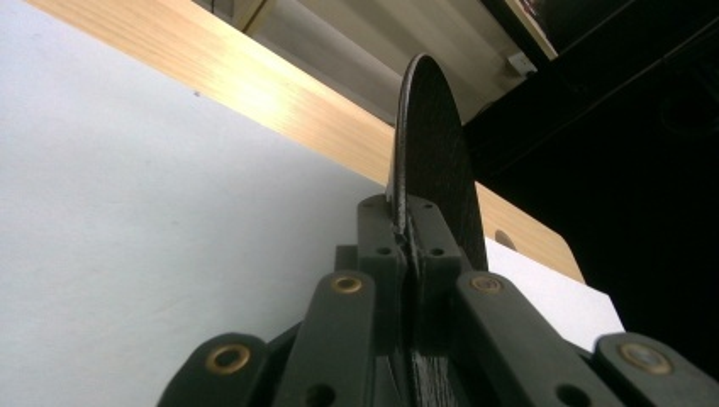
Q: depth from camera for the spot at column 550, row 61
Answer in metres. No need to be exact. Digits only.
A: 1.16
Q: The spot at column 604, row 370 — depth? Answer in metres. No need to be exact. Digits only.
A: 0.05
Q: What is the distance between the camera and the spot at column 460, row 26? Answer in metres. No need to be exact. Digits only.
A: 1.35
